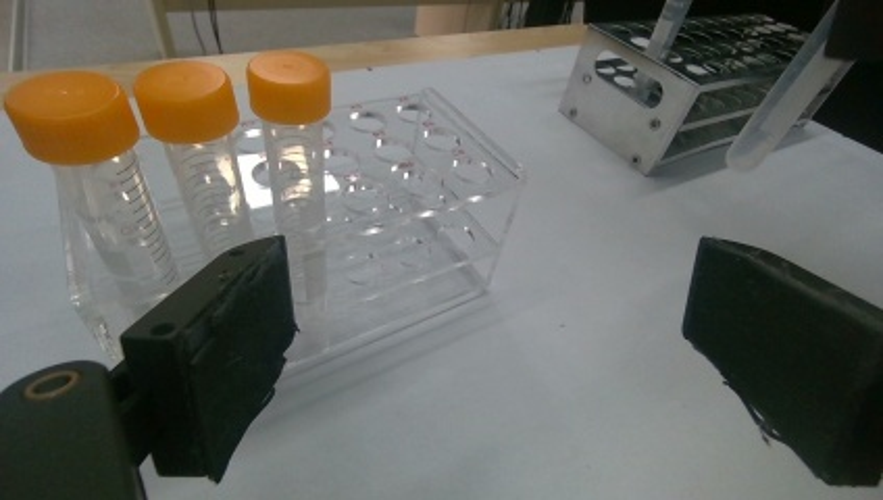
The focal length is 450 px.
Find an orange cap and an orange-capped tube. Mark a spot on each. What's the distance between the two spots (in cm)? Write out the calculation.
Orange cap: at (69, 111), depth ≈ 9.0 cm
Orange-capped tube: at (186, 98), depth ≈ 10.0 cm
Gap across the image ≈ 1.9 cm
Depth gap = 10.0 - 9.0 = 1.0 cm
Straight-line distance = √(gap across the image² + depth gap²) = √(1.9² + 1.0²) = 2.1 cm
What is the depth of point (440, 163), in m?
0.19
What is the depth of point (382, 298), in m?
0.20
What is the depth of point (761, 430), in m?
0.20
